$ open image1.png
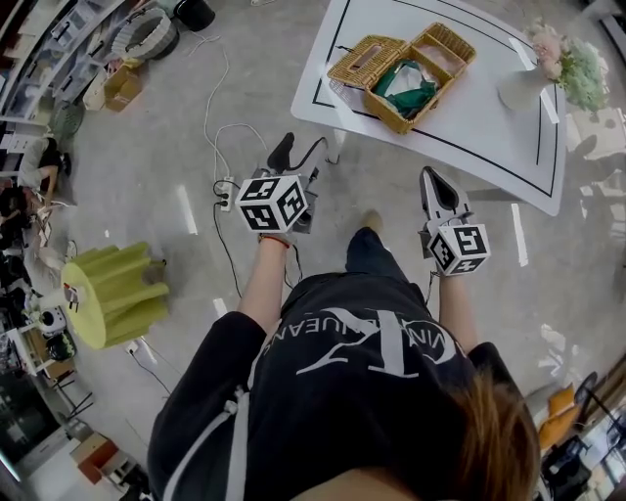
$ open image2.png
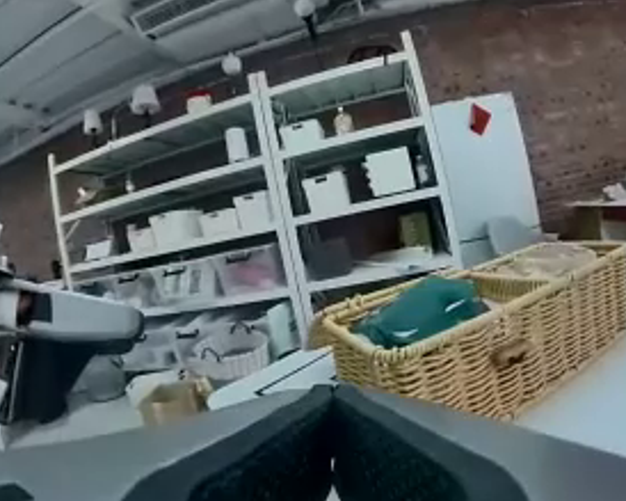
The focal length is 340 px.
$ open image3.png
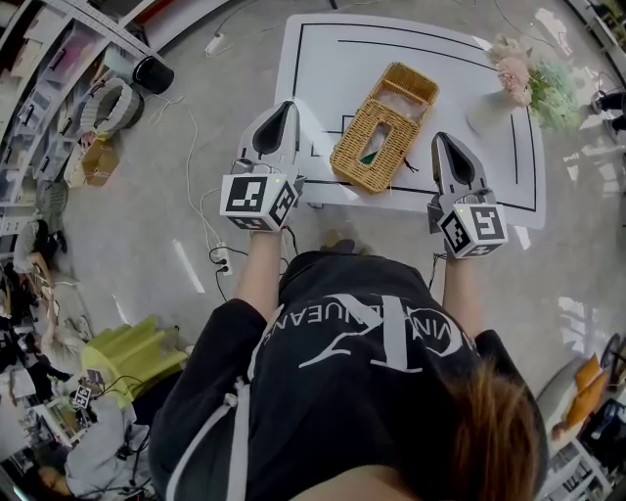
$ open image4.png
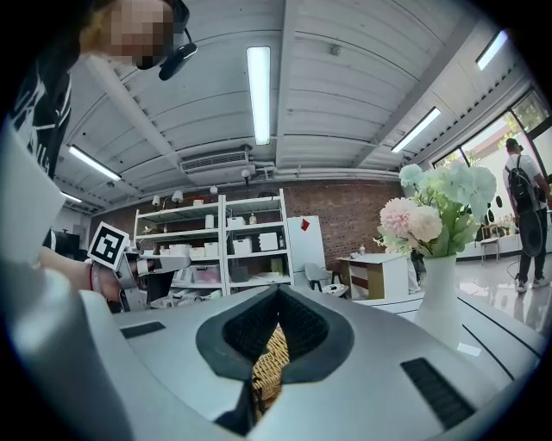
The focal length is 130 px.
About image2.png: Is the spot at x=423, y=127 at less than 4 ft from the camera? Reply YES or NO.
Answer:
NO.
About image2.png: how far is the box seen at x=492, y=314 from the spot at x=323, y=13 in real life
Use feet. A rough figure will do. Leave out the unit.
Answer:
10
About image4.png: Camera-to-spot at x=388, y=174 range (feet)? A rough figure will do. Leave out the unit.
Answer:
9
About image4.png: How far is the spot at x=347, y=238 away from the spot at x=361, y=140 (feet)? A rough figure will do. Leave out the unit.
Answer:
7
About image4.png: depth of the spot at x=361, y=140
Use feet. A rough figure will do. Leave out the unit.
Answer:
7
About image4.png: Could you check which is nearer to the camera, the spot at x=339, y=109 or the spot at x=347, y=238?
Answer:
spot at x=339, y=109
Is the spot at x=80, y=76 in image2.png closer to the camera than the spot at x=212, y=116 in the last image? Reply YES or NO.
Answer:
NO.
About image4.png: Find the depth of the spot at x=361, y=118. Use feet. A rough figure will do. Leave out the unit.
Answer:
5
